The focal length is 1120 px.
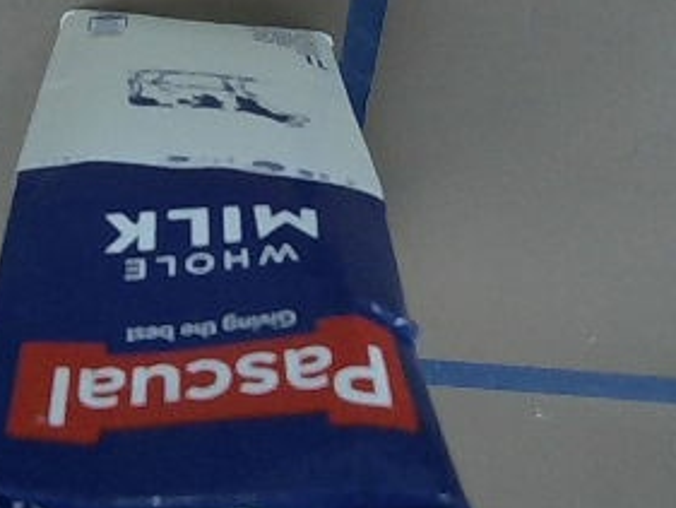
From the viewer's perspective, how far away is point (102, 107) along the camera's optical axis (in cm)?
23.2

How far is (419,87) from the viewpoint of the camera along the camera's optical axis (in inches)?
12.61

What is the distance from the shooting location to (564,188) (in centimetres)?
34.2

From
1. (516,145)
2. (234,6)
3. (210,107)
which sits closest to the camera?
(210,107)

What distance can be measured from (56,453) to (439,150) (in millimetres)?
200

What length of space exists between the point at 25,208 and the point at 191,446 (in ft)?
0.214

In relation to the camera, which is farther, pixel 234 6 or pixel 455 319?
pixel 455 319

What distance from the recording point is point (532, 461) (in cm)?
39.2

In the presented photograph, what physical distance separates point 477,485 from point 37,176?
0.236 metres

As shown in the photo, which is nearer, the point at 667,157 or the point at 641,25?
the point at 641,25

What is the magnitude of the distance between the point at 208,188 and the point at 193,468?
66 mm

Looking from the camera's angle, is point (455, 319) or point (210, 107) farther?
point (455, 319)

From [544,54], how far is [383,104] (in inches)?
1.82

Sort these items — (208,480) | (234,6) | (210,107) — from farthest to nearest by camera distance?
(234,6), (210,107), (208,480)

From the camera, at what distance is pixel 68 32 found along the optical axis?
0.925 feet

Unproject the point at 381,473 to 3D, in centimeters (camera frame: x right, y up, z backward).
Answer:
(0.6, -2.9, -15.3)

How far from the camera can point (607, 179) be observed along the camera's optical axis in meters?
0.341

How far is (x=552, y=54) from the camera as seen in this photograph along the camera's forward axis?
320 millimetres

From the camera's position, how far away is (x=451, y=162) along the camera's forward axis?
13.11 inches

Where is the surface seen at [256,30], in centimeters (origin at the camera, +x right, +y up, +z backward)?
(-2.2, 6.0, -29.7)

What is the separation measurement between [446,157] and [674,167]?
6.7 cm

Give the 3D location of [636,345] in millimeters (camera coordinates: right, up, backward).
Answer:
(94, -29, -372)

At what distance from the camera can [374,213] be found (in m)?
0.208
